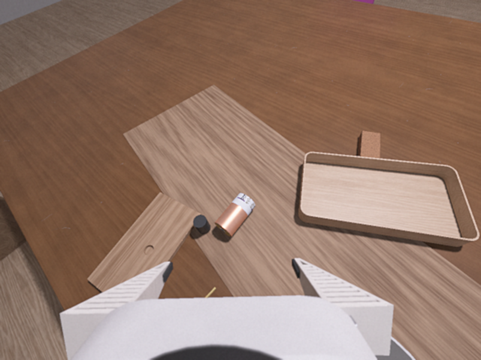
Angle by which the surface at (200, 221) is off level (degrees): 1 deg
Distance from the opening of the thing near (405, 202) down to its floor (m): 0.025 m
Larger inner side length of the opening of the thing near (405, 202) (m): 0.220 m
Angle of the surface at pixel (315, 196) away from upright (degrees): 90 deg
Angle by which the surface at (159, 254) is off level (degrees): 0 deg
